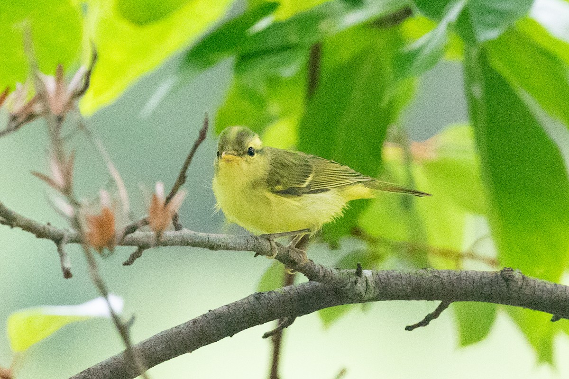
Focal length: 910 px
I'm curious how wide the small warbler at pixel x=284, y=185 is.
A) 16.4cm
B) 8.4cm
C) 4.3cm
C)
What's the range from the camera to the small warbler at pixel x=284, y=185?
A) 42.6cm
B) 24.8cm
A)
